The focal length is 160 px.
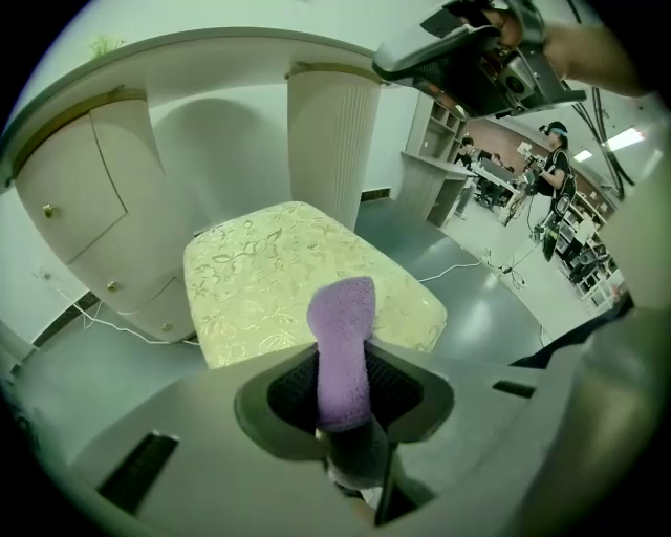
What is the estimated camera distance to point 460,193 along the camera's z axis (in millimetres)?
1399

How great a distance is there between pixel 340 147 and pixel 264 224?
337 millimetres

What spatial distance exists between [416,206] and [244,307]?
1.533 m

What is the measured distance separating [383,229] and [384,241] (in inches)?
5.48

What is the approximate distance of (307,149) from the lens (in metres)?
0.391

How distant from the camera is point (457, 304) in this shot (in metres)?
0.680

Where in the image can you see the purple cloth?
(343,337)

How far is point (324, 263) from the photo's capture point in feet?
0.629

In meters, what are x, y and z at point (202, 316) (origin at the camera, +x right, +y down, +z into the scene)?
(-0.140, 0.051, 0.132)

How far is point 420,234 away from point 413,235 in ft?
0.247

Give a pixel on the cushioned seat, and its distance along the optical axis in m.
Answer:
(267, 267), 0.179 m

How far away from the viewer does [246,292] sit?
15.5 cm

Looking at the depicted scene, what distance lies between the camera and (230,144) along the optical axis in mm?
522

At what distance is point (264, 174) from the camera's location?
0.720m

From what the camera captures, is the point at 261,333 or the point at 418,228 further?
the point at 418,228

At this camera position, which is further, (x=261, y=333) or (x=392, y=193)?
(x=392, y=193)

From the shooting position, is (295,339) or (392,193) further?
(392,193)

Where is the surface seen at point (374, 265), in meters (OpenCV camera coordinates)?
(0.048, -0.002, 0.199)

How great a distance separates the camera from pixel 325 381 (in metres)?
0.077
